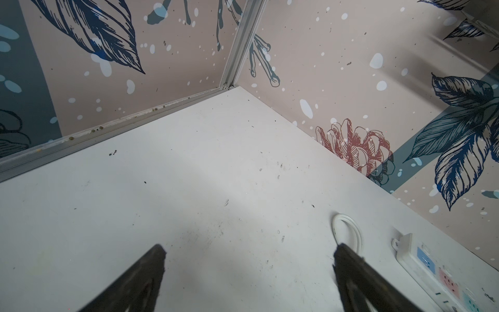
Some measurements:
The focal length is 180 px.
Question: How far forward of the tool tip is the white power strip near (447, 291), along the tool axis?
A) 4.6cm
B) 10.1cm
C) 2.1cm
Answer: B

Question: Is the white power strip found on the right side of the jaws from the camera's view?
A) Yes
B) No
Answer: A

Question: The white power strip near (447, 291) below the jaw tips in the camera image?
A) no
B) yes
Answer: B

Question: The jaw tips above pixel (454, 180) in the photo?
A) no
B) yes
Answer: A

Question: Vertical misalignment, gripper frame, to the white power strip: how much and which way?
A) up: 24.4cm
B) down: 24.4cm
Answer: B

